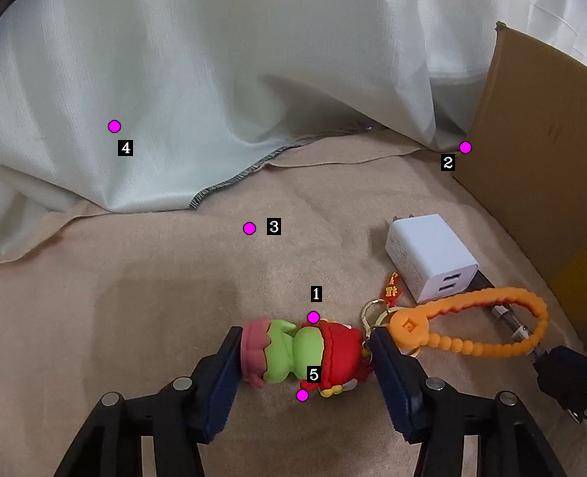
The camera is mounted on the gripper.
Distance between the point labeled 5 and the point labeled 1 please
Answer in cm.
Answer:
4.2cm.
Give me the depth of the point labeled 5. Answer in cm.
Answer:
10.6cm.
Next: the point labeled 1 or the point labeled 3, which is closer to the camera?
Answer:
The point labeled 1.
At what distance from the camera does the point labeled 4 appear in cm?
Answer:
17.0cm.
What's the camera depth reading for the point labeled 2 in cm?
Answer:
19.9cm.
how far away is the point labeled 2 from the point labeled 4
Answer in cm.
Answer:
31.1cm.
